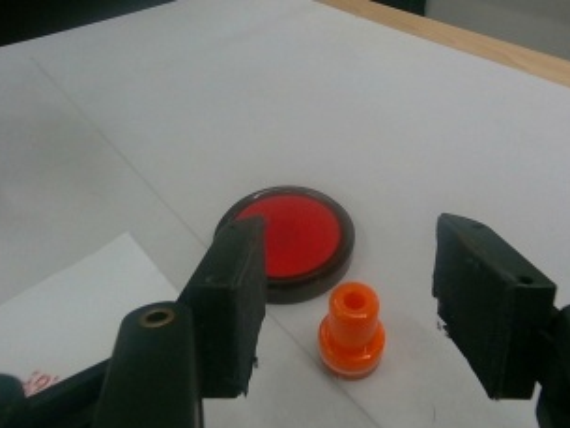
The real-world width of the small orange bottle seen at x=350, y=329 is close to 25 mm.
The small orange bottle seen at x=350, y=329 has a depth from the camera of 143 mm.
